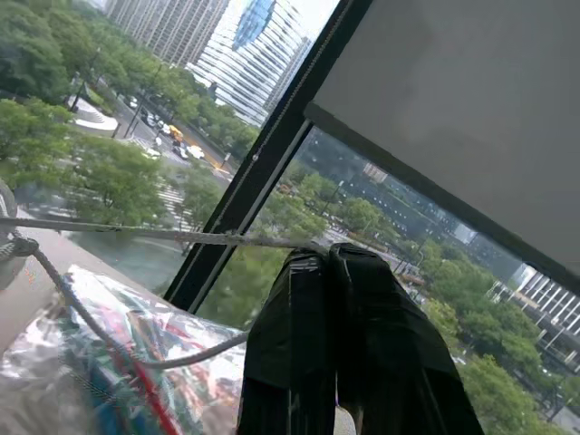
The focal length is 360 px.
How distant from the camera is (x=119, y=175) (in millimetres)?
934

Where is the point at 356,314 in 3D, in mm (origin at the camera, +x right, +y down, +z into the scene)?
(13, 18, 66)

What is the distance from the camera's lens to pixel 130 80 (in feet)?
2.876

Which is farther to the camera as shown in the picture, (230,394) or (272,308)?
(230,394)

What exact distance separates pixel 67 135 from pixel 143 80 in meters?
0.240

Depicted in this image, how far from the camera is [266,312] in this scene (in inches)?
2.72

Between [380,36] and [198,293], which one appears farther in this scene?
[198,293]

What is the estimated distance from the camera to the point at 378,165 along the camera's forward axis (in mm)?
748

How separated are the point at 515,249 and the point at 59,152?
1072 mm

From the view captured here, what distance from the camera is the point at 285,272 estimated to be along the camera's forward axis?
7.9 cm

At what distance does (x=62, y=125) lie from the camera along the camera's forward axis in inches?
34.87

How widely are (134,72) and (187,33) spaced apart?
16.2cm

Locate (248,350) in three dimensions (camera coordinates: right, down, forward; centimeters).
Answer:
(-0.7, 2.4, 6.4)

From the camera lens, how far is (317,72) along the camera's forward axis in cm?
79.0

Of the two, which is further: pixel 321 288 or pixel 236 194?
pixel 236 194

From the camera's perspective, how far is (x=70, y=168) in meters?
0.912

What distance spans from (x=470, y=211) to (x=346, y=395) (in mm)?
738

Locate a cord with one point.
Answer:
[163,235]
